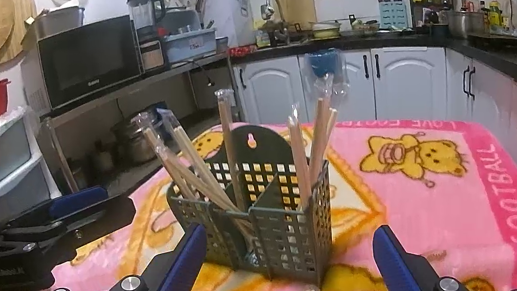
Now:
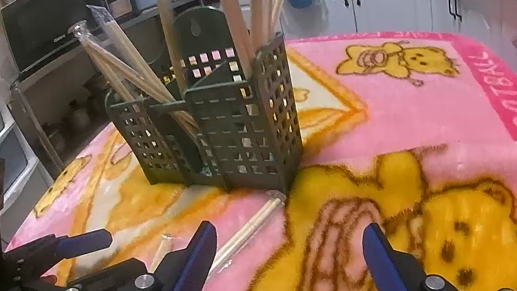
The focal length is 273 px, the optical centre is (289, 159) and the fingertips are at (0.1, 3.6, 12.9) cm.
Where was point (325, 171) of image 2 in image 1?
[350, 270]
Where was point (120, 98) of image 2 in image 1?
[180, 192]
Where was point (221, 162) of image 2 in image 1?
[269, 259]
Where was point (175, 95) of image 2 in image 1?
[233, 200]
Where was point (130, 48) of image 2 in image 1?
[195, 154]
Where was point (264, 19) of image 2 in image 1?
[320, 156]
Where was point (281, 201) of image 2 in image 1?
out of view
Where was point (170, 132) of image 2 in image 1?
[226, 230]
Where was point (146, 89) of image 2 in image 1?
[209, 195]
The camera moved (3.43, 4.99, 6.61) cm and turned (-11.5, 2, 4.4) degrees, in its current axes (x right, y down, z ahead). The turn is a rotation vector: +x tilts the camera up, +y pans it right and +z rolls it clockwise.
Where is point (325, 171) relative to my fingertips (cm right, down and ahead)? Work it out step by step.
Same point in image 1: (350, 270)
Lens distortion: too large to triangulate
Depth ≈ 23.4 cm
Right of the camera = (x - centre x) · depth / focal length = (325 - 289) · 23.4 / 273 = 3.1 cm
Down from the camera = (y - centre y) · depth / focal length = (171 - 159) · 23.4 / 273 = 1.0 cm
Offset = (right, down, depth) - fingertips = (3.1, 1.0, 23.4) - (0.1, 3.6, 12.9) = (3.0, -2.6, 10.5) cm
Between the fingers? no
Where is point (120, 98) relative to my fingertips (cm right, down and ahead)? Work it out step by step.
Same point in image 1: (180, 192)
Lens distortion: too large to triangulate
Depth ≈ 24.2 cm
Right of the camera ≈ -17.8 cm
Down from the camera ≈ -6.5 cm
Offset = (right, down, depth) - fingertips = (-17.8, -6.5, 24.2) - (0.1, 3.6, 12.9) = (-17.9, -10.1, 11.3) cm
Between the fingers? no
